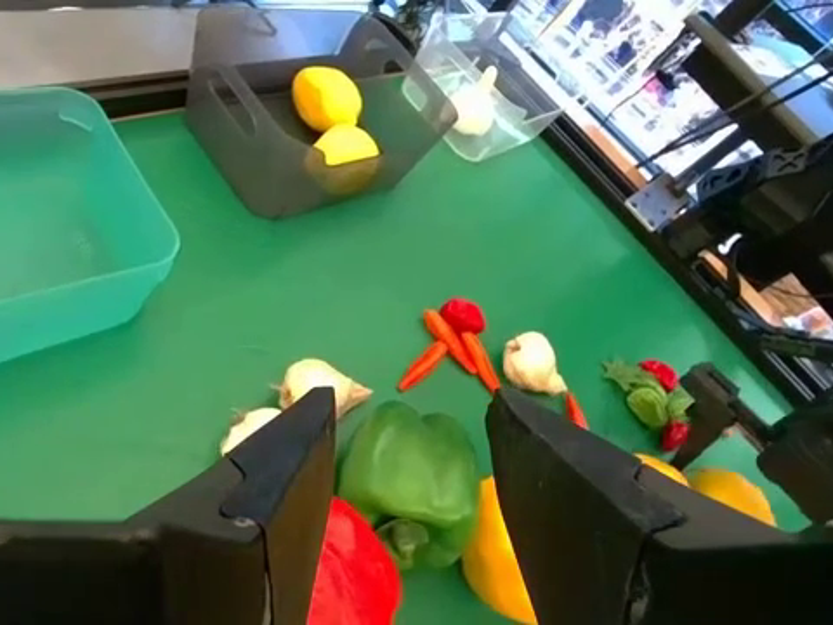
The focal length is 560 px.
For a loop over y counting down from height-1 in top-left-origin pixel coordinates, which is reached first, the lemon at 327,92 or the red pepper at 462,311?
A) the lemon B) the red pepper
Answer: B)
If the lemon were perfectly sharp in this shot, would any blur on the green pepper at 412,466 come from it being behind the focus or in front of the focus?
A) behind the focus B) in front of the focus
Answer: B)
If you listed the objects in the order a Hebrew reader scans a line, which comes first, the red pepper at 462,311 or the lemon?
A) the lemon B) the red pepper
Answer: B)
Would the lemon need a longer hook than the green pepper at 412,466 to pull it in to the camera?
A) no B) yes
Answer: B)
If the red pepper at 462,311 were knocked directly away from the lemon, would it slide toward the left or right edge of the picture?
A) left B) right
Answer: B)
Which of the lemon or the green pepper at 412,466 has the larger y coordinate if y increases downward in the image?
A) the green pepper B) the lemon
Answer: A)
